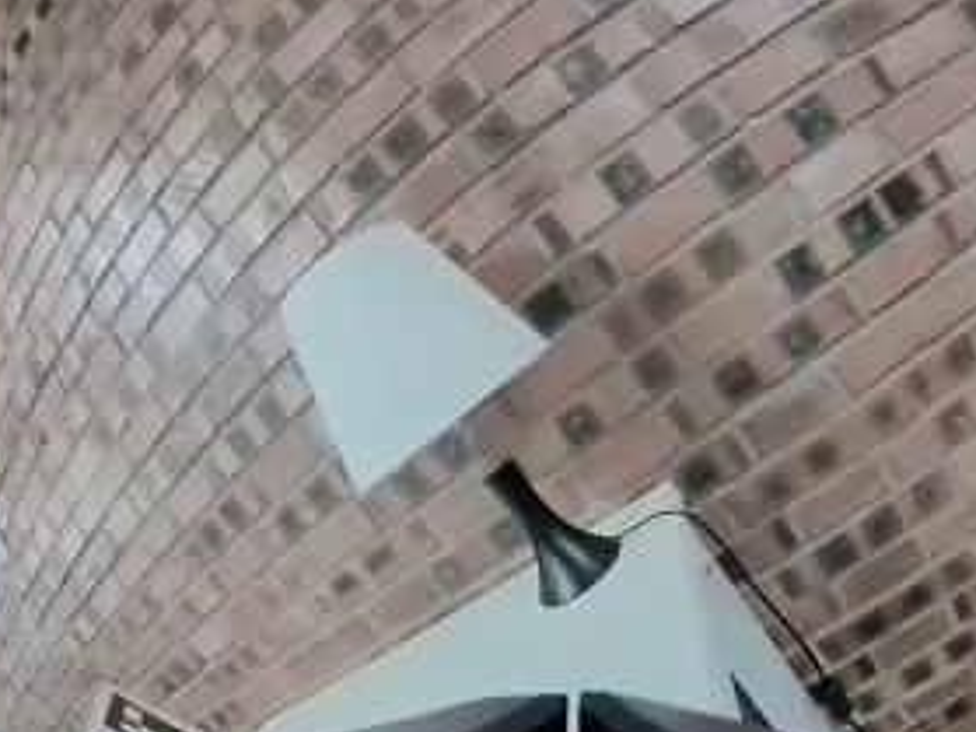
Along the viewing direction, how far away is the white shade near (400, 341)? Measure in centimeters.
The depth is 39.0 cm.

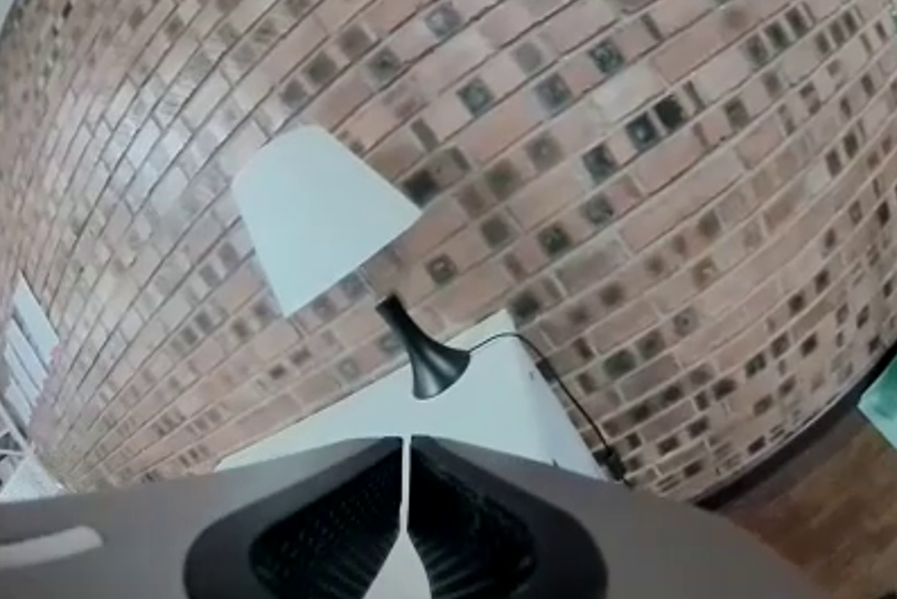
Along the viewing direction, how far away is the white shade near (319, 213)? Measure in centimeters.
The depth is 34.2 cm.

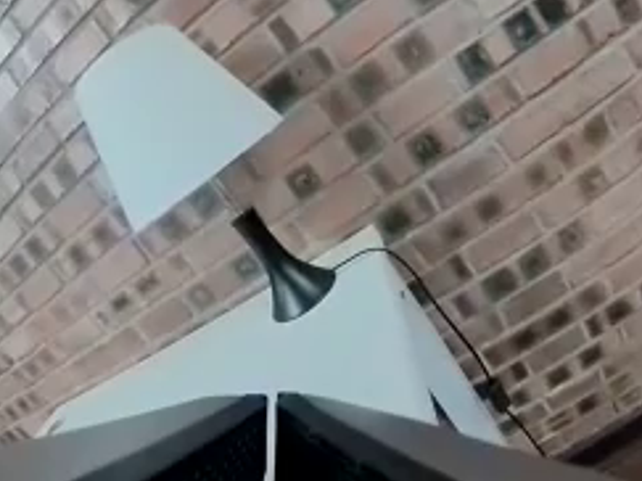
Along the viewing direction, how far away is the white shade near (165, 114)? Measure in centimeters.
The depth is 37.6 cm.

